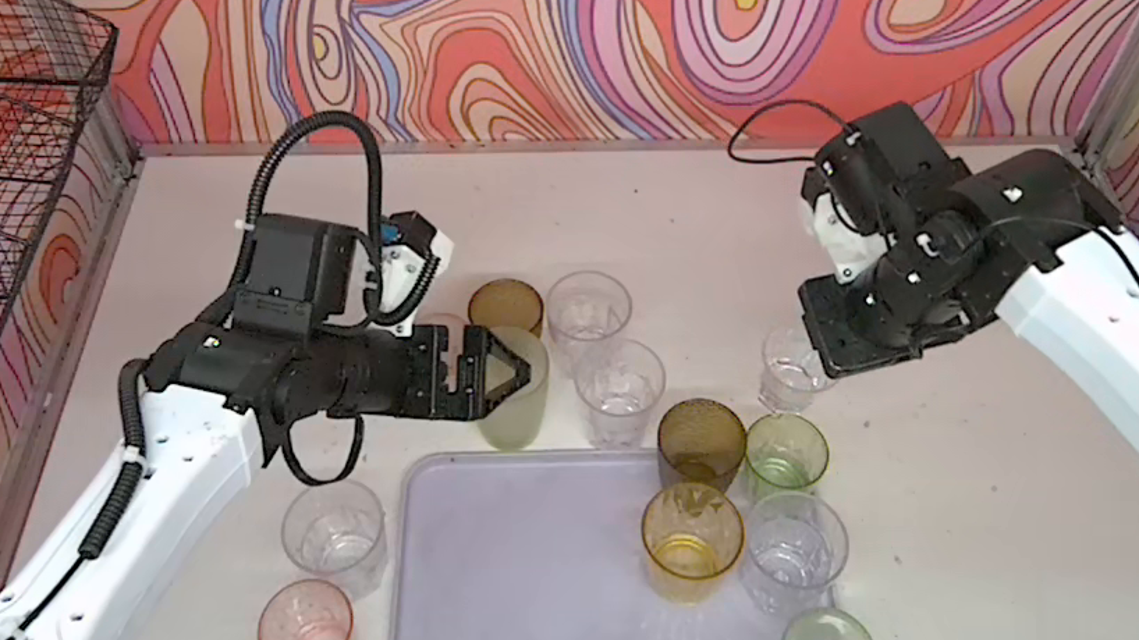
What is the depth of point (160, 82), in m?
1.195
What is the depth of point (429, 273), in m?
0.684
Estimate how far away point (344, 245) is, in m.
0.658
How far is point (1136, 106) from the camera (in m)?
1.197
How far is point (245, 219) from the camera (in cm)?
63.6
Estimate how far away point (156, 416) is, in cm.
53.9
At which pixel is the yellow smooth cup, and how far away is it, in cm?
(691, 534), 91.6 cm
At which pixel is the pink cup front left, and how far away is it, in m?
(307, 629), 0.860 m
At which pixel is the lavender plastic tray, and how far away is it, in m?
(529, 621), 0.870 m
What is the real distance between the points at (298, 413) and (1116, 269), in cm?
44.2
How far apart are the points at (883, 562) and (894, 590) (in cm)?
2.6
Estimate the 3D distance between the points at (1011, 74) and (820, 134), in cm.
22.8
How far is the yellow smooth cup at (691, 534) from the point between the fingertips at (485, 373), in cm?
26.2
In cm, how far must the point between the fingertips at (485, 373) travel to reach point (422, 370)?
10.7
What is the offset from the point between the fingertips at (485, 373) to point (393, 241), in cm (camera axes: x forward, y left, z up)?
-6.8, 6.1, 10.4
